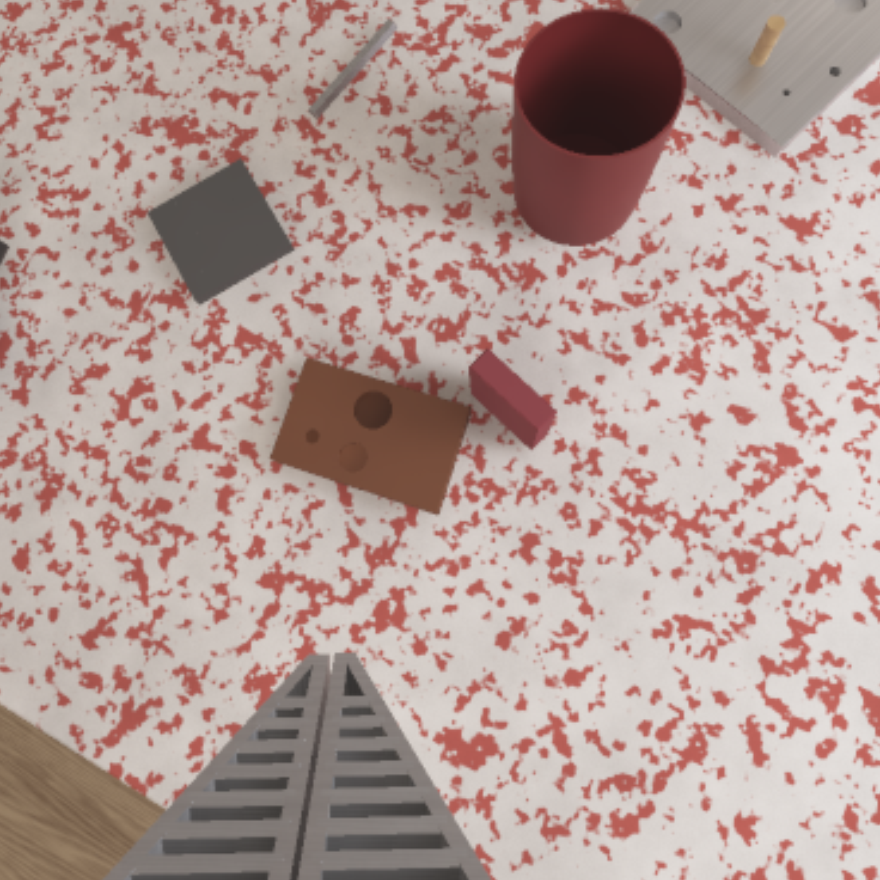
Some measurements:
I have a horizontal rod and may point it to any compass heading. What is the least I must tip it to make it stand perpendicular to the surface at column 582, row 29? 0°
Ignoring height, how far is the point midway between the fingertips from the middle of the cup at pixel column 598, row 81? 10 inches
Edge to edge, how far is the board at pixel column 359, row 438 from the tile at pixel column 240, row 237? 3 inches
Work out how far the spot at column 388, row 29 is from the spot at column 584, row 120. 5 inches
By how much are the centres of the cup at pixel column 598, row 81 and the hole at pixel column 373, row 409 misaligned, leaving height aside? 7 inches
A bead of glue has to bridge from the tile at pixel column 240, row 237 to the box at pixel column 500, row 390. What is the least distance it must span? 5 inches
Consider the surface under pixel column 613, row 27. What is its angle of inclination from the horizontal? 90°
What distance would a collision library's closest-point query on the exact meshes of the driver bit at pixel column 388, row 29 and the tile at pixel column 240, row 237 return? 2 inches
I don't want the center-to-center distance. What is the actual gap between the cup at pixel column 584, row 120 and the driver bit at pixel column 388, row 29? 5 inches
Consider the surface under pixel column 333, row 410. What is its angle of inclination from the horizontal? 0°
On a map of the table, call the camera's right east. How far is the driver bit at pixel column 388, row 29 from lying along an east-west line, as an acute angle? 51°
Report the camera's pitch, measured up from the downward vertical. 10°
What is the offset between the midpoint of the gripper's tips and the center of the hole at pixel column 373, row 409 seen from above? 4 inches
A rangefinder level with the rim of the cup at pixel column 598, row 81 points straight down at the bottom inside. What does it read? 4 inches
